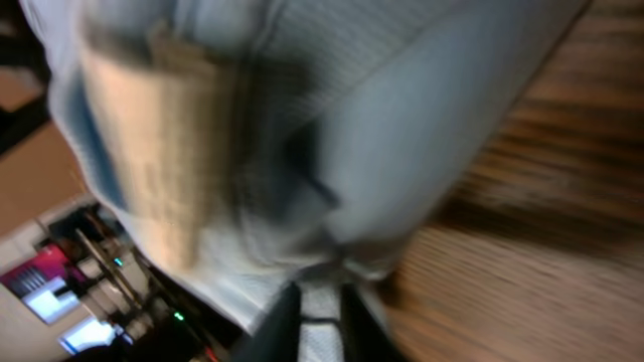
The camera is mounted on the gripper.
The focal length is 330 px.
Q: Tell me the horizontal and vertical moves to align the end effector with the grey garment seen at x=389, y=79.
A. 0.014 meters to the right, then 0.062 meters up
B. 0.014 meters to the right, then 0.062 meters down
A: A
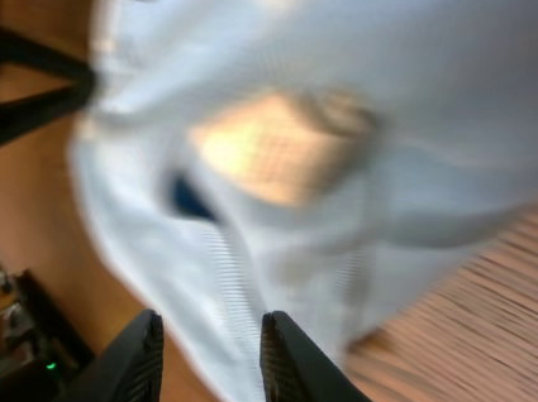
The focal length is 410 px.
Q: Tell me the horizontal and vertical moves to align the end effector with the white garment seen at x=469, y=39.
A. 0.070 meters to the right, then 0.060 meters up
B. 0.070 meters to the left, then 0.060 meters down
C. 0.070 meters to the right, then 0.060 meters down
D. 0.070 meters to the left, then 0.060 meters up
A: A
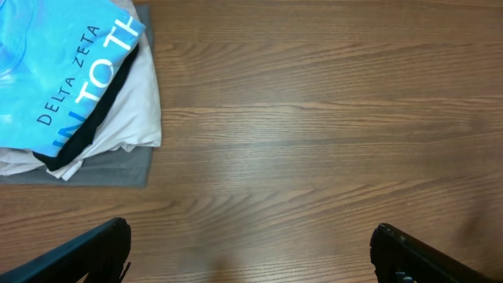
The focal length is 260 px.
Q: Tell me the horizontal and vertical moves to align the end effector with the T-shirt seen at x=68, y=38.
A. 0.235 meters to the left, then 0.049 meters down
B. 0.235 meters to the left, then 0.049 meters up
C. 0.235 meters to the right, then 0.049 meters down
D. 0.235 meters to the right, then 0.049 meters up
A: B
